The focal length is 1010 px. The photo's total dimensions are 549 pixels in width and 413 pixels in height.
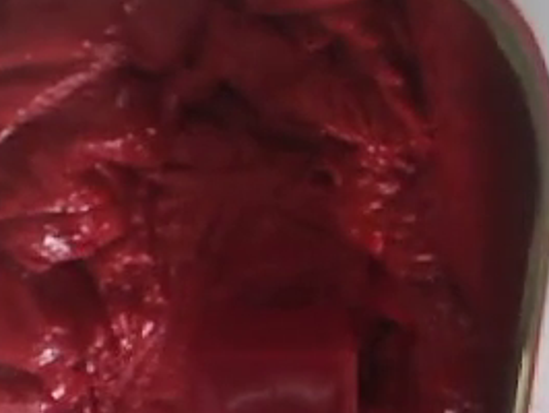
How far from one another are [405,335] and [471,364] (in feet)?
0.035

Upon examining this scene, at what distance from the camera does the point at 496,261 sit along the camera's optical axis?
0.130 m

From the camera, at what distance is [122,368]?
0.418 ft

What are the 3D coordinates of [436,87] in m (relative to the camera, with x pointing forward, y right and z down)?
(0.123, 0.019, -0.014)

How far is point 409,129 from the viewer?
0.123 m

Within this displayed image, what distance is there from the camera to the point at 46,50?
118 mm

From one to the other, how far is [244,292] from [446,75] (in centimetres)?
3.6

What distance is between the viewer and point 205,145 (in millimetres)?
122

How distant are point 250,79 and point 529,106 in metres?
0.035

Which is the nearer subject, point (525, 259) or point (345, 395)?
point (345, 395)

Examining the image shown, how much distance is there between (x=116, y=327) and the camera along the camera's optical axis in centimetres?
12.6

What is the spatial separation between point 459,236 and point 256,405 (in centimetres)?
3.8

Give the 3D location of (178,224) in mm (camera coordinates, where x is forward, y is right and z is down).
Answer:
(124, -12, 2)

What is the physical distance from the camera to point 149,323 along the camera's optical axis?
0.126 metres

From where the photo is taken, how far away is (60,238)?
12.2 centimetres

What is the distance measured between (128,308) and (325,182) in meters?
0.029

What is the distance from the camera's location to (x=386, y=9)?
0.396 ft

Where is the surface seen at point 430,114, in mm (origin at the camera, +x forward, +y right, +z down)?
(123, 19, -11)
